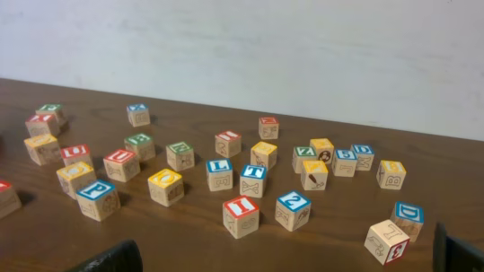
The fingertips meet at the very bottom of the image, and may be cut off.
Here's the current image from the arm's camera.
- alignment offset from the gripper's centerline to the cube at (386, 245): right by 0.102 metres, down by 0.128 metres
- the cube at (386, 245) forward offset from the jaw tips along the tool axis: 0.160 metres
